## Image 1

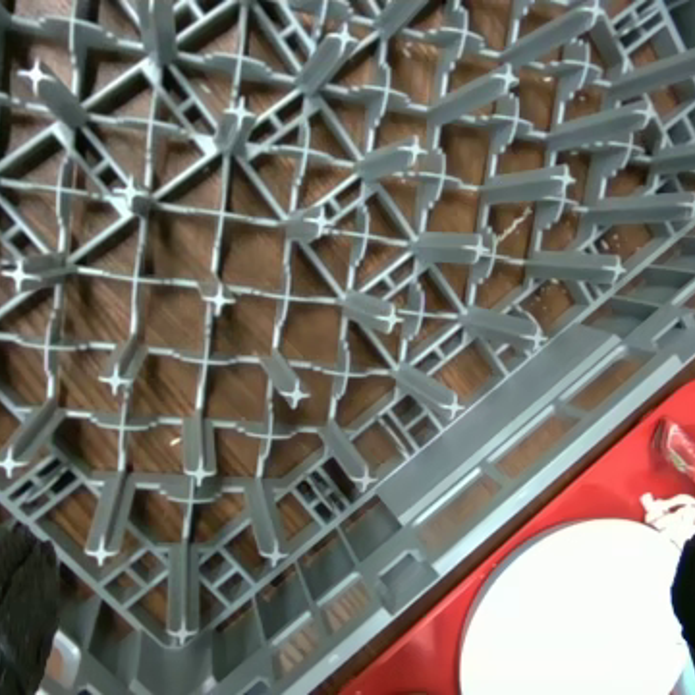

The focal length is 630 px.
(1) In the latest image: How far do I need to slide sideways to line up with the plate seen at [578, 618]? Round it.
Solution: 6 inches right
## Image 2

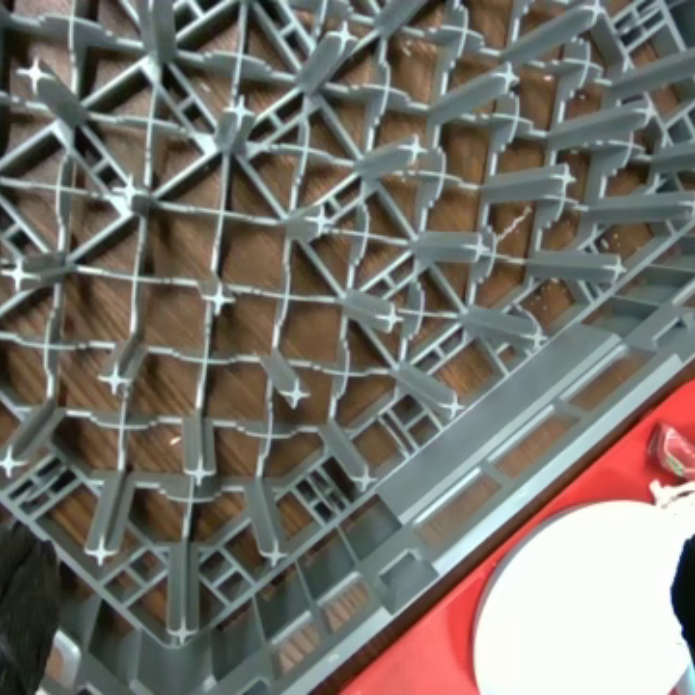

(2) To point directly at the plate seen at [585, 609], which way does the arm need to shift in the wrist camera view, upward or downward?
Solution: down
